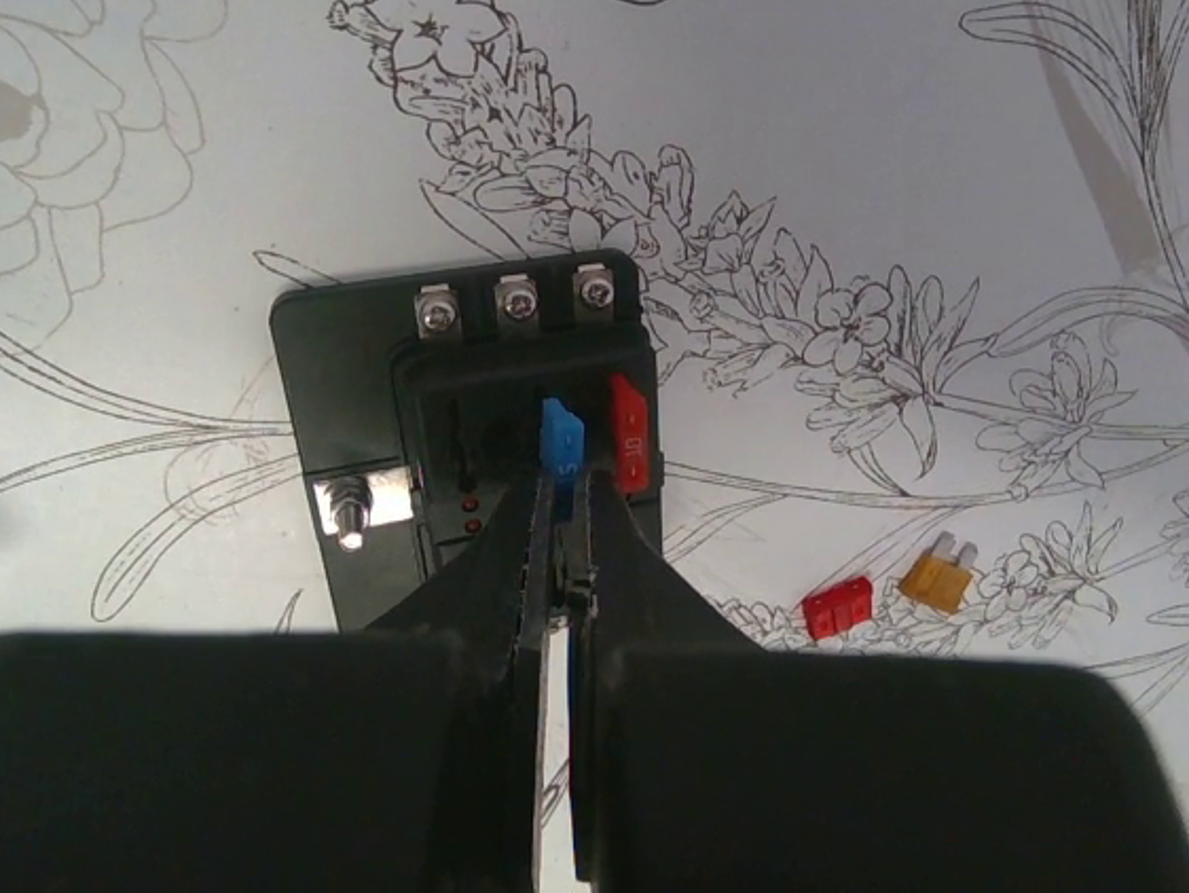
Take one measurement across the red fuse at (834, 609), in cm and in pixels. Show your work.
Real size: about 1.9 cm
Endpoints: (806, 621), (873, 594)
Apparent size = sqrt((873 - 806)^2 + (621 - 594)^2) = 72 px
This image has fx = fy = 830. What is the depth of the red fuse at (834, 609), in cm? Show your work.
Distance = focal length * real size / apparent size = 830 * 1.9 / 72 = 21.9 cm
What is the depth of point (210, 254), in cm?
14.8
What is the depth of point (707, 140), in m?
0.163
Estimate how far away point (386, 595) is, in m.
0.176
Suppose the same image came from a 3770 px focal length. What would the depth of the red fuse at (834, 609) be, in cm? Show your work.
Distance = focal length * real size / apparent size = 3770 * 1.9 / 72 = 99.5 cm
